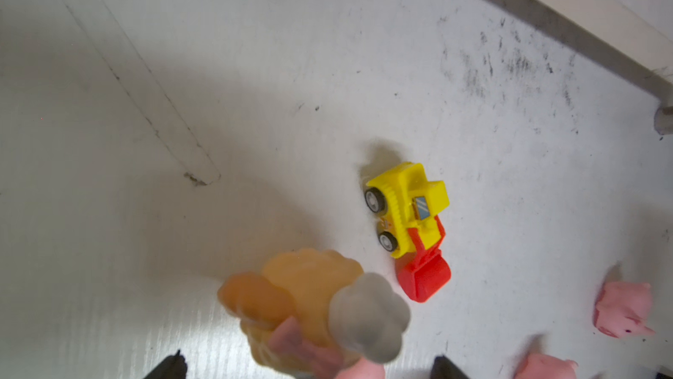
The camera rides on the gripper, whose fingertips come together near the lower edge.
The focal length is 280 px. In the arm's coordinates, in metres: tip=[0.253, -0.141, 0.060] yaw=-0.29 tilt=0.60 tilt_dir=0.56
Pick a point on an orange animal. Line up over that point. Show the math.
Orange animal: at (298, 300)
Where the gripper would land: (267, 317)
Error right in the image ≈ -0.005 m (measured parallel to the ground, though from here the point appears right of the landing spot)
Error up in the image ≈ 0.025 m
Image right, in the arm's axes = (cos(yaw), sin(yaw)) = (cos(-0.29), sin(-0.29)) = (0.958, -0.286)
Image up, in the arm's axes = (-sin(yaw), cos(yaw)) = (0.286, 0.958)
Move = error right × image right + error up × image up = -0.005 × (0.958, -0.286) + 0.025 × (0.286, 0.958) = (0.002, 0.025) m
New position = tip + move = (0.253, -0.141) + (0.002, 0.025) = (0.255, -0.116) m
Distance to move = √(0.002² + 0.025²) = 0.025 m
Lined up already (within 0.02 m)? 0.025 ≥ 0.02, so no
